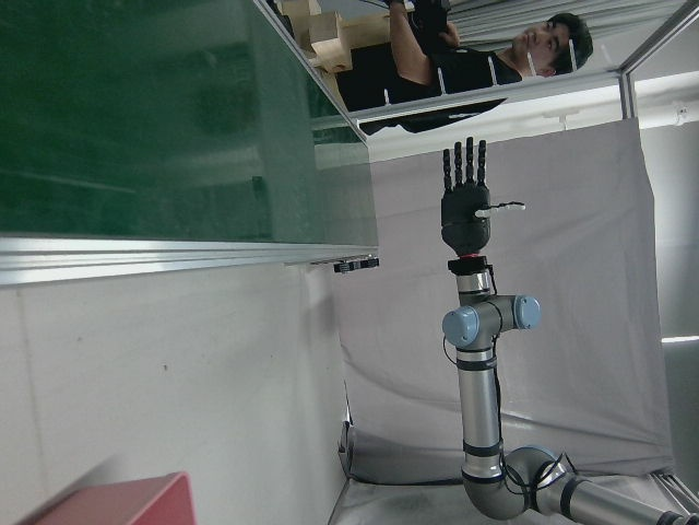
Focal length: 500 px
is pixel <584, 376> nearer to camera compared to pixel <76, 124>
no
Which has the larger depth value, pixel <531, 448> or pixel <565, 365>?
pixel <565, 365>
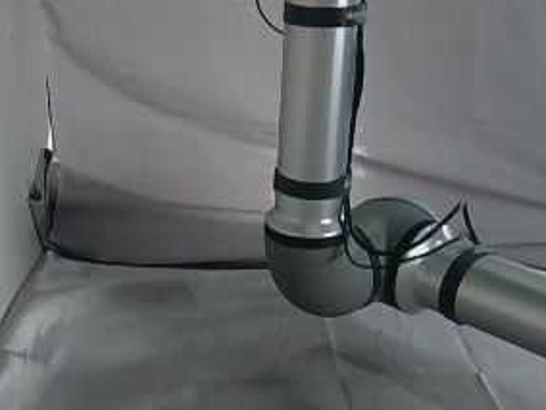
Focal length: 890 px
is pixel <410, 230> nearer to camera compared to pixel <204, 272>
yes
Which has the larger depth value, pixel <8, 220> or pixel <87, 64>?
pixel <87, 64>
